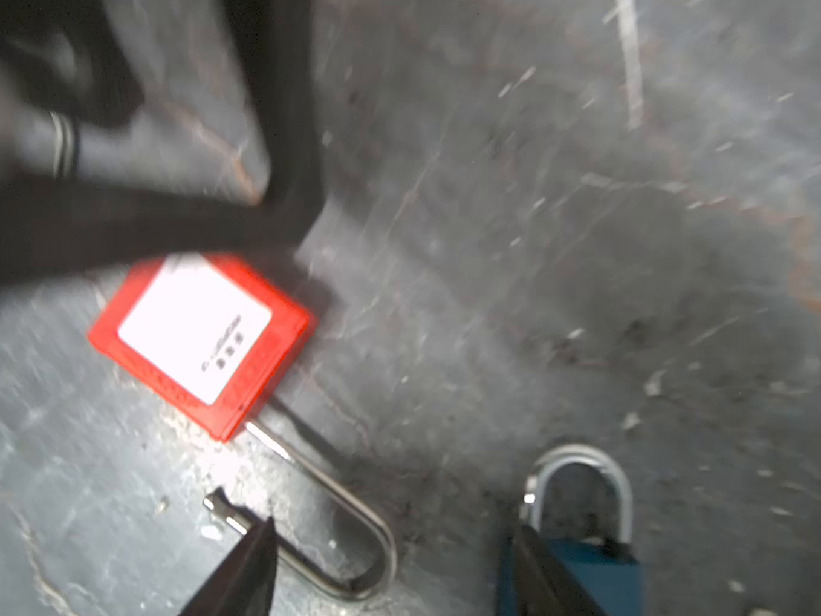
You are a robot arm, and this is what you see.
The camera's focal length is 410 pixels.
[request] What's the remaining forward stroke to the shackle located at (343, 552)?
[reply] Approximately 1.7 centimetres.
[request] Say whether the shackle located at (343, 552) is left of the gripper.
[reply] Yes
